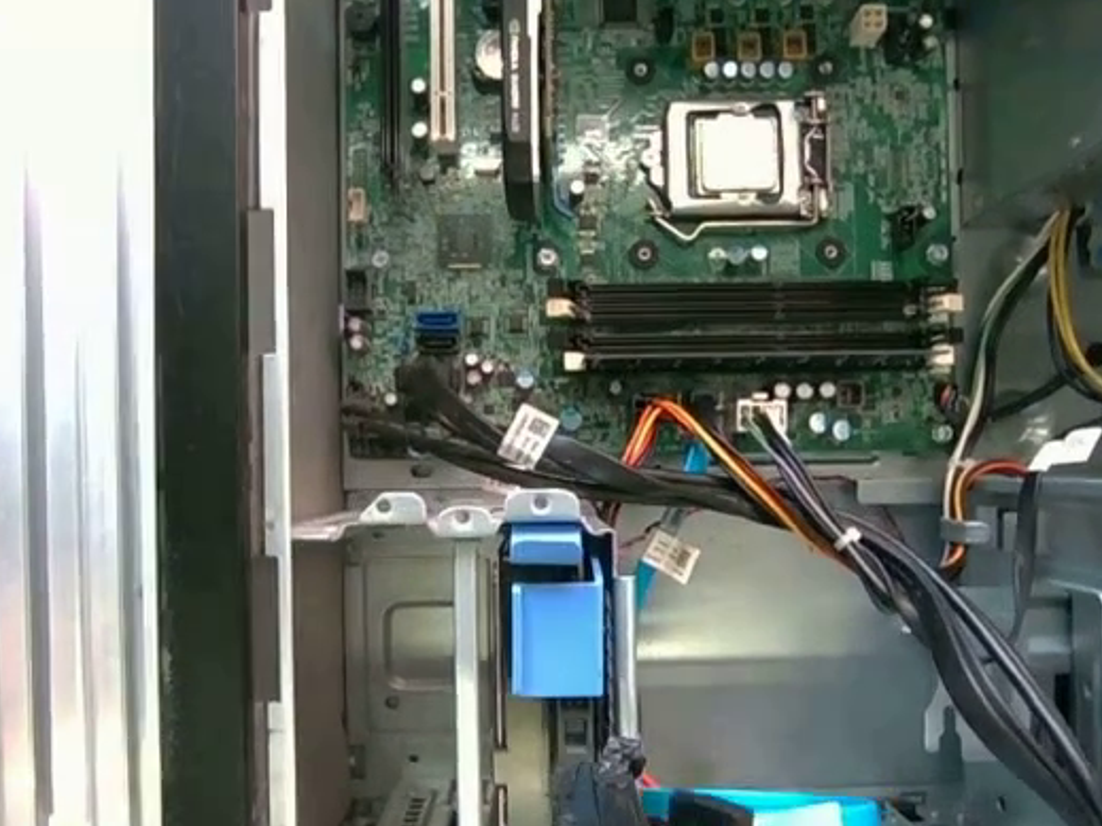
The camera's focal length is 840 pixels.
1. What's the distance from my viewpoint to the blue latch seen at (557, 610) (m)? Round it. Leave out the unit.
0.19
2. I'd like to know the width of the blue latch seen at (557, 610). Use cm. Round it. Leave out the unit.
2
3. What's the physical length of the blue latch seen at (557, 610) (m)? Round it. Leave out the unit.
0.04
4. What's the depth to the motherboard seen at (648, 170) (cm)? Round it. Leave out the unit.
33
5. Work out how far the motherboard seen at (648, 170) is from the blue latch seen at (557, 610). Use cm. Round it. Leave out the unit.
21
